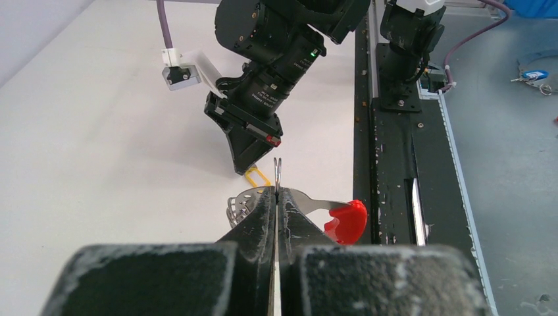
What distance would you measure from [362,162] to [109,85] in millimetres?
511

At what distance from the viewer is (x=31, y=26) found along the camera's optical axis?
0.62m

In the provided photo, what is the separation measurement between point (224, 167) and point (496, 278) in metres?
0.39

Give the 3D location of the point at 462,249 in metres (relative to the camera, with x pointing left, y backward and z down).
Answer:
(-0.233, -0.359, 0.116)

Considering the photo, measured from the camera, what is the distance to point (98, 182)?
1.427ft

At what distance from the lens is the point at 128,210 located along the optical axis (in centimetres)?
40.6

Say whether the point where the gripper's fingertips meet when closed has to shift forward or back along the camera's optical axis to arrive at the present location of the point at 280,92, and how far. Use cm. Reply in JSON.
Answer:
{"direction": "forward", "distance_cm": 17.4}

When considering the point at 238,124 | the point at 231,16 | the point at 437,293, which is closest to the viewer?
the point at 437,293

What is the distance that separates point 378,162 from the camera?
441 millimetres

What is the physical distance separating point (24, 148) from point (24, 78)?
0.681 ft

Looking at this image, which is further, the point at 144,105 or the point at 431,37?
the point at 144,105

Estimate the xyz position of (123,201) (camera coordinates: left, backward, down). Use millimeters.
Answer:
(232, -415, 62)

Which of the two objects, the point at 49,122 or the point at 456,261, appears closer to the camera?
the point at 456,261

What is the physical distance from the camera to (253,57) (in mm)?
279

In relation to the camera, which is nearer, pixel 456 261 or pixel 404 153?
pixel 456 261

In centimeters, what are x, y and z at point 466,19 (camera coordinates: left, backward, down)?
(-44.4, -66.9, -33.4)

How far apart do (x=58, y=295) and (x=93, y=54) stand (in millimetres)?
752

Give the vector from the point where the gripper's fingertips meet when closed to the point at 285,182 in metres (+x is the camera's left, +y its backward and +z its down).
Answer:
(-0.010, -0.278, 0.017)

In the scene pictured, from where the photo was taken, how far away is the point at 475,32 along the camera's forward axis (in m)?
0.63

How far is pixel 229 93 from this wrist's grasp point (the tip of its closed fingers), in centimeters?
20.3

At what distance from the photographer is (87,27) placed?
2.248 ft

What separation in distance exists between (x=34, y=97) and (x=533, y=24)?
1082 millimetres

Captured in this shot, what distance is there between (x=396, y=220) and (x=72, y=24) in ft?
2.79

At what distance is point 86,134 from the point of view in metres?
0.49

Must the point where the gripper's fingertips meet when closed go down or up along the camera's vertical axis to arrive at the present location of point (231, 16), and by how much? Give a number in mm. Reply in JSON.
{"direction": "up", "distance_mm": 150}

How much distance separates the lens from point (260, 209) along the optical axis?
4.33 inches

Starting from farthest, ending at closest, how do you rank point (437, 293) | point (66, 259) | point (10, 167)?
1. point (10, 167)
2. point (66, 259)
3. point (437, 293)
